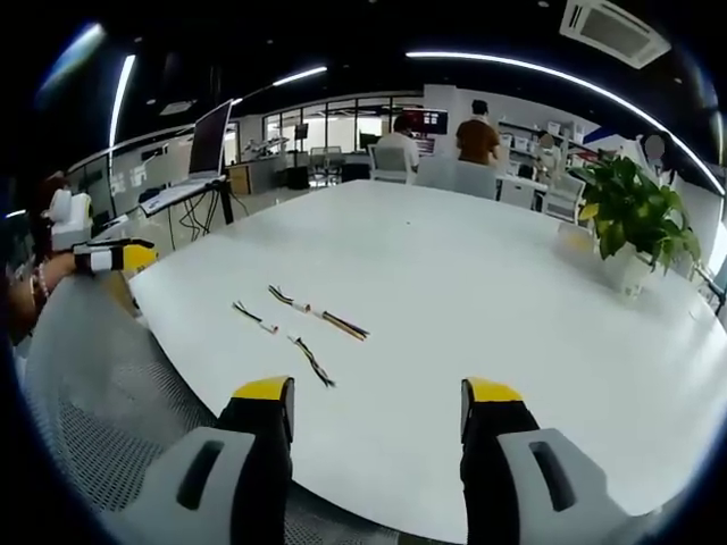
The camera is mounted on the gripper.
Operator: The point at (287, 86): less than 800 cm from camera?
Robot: yep
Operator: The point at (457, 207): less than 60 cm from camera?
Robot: nope
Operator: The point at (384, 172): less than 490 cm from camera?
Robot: yep
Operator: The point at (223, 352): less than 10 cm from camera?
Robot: nope
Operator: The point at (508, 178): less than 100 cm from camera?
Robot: nope
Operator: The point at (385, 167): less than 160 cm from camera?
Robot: nope
